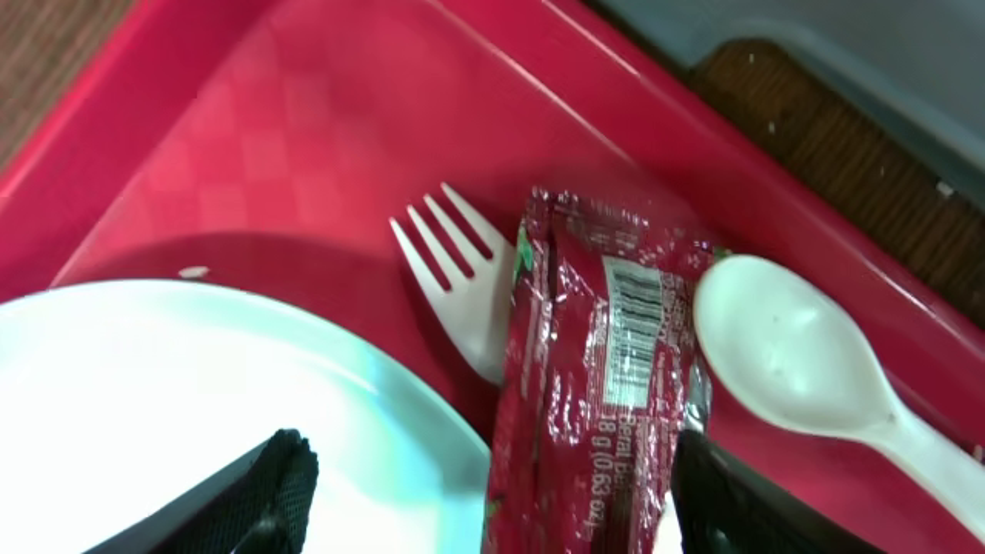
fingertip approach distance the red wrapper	12 mm
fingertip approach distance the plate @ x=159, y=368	23 mm
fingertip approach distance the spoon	26 mm
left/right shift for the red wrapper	23 mm to the right
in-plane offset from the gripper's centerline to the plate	77 mm to the left; 3 mm up
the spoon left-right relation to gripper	Right
